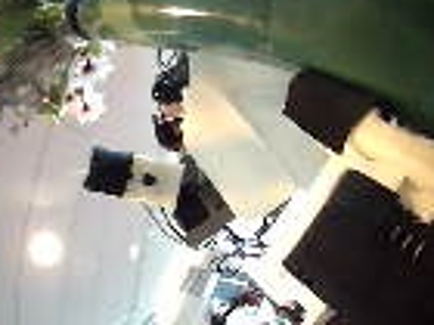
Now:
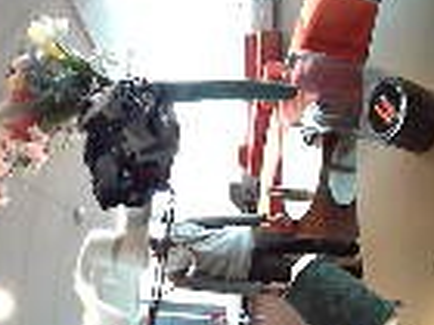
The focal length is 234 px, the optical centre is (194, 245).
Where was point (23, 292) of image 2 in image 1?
[73, 238]
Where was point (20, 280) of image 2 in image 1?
[69, 225]
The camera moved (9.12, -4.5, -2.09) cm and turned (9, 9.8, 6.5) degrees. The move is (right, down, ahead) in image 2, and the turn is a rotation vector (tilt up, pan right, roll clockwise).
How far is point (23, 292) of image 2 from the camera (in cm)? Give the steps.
In image 1: (73, 238)
Lens distortion: too large to triangulate
Estimated depth ≈ 183.3 cm
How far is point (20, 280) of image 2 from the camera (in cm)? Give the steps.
In image 1: (69, 225)
Lens distortion: too large to triangulate
Estimated depth ≈ 180.1 cm
